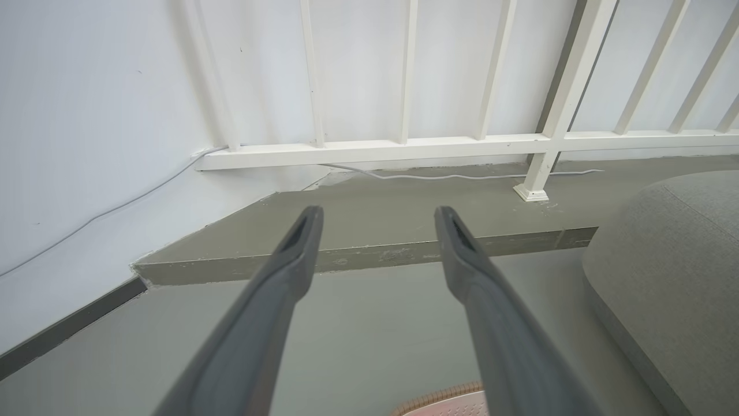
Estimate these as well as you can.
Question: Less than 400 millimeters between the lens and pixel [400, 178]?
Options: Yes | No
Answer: No

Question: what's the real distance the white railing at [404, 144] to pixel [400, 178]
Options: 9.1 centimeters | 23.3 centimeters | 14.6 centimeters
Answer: 23.3 centimeters

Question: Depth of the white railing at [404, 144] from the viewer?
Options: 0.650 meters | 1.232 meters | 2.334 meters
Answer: 0.650 meters

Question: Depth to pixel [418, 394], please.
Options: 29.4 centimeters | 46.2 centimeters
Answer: 46.2 centimeters

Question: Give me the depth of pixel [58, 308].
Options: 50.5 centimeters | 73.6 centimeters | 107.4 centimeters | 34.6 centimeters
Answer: 50.5 centimeters

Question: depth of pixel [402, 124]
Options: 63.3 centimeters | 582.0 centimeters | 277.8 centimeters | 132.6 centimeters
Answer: 63.3 centimeters

